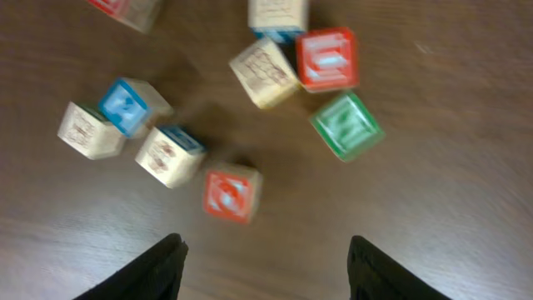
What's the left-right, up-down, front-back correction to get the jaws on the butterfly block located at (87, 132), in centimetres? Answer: 13.2 cm to the left, 0.0 cm up, 11.4 cm forward
